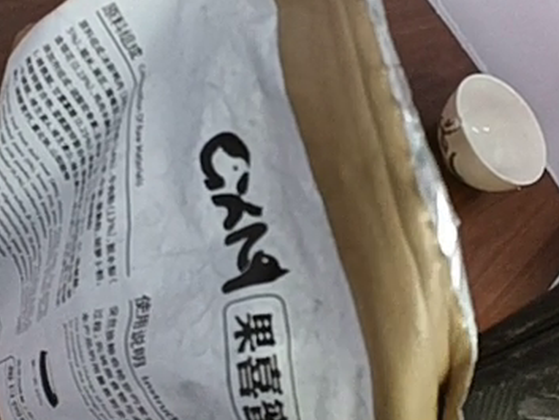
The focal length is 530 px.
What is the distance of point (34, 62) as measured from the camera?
15.7cm

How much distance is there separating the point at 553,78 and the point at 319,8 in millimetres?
578

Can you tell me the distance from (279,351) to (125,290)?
0.188ft

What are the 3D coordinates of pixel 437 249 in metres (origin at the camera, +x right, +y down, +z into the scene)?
(0.029, 0.007, 0.094)

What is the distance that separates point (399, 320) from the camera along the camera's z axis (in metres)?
0.10

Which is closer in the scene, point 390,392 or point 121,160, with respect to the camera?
point 390,392

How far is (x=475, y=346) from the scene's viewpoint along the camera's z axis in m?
0.10

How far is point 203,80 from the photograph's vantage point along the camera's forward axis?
5.51 inches

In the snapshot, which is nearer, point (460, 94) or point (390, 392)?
point (390, 392)

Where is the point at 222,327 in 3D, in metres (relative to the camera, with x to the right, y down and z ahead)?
(-0.014, 0.029, 0.129)

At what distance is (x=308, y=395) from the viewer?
0.365ft

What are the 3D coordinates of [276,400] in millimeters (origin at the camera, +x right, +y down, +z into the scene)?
(-1, 43, 116)

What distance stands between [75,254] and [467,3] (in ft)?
2.00

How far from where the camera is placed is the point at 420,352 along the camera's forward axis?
3.79 inches

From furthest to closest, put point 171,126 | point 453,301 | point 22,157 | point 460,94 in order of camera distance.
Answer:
point 460,94 → point 22,157 → point 171,126 → point 453,301

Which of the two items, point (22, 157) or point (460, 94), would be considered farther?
point (460, 94)

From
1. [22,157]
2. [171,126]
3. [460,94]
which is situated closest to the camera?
[171,126]

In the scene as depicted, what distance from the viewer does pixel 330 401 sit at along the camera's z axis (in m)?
0.11

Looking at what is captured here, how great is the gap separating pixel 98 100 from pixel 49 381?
0.329ft

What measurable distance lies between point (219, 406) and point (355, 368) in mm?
41

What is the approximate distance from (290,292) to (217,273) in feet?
0.08

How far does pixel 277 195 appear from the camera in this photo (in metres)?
0.12

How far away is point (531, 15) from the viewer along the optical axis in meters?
0.56
